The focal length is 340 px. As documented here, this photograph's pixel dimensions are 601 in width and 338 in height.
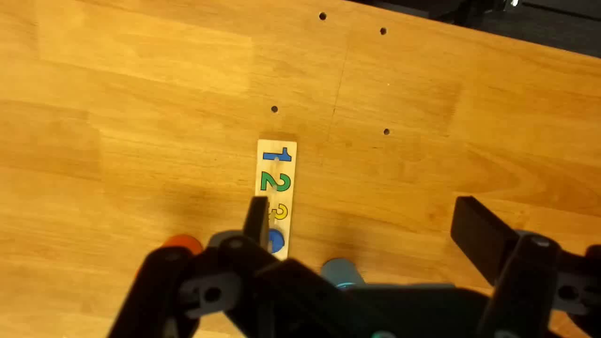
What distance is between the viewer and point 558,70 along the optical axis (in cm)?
47.1

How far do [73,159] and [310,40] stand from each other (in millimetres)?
366

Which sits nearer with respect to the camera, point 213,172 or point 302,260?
point 213,172

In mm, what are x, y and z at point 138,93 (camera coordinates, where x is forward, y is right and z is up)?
(460, -219, 104)

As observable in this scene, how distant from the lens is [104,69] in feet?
1.479

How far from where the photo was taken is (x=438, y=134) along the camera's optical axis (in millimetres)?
489

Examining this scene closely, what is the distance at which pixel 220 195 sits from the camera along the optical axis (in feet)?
1.651

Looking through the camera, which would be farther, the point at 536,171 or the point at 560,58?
the point at 536,171

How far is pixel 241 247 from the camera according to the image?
111 mm

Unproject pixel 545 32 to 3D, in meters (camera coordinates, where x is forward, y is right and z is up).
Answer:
(1.313, 0.926, 0.528)

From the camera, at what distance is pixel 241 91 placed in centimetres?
46.4

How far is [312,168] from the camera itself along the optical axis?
1.627 ft

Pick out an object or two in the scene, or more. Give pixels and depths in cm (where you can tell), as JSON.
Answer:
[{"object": "orange cup", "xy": [184, 243]}, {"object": "blue cup", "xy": [342, 272], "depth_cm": 49.9}]

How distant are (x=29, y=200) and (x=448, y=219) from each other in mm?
617

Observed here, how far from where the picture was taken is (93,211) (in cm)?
50.4

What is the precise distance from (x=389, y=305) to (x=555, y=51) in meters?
0.532

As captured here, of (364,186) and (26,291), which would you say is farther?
(26,291)

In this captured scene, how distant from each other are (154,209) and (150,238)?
0.049 metres
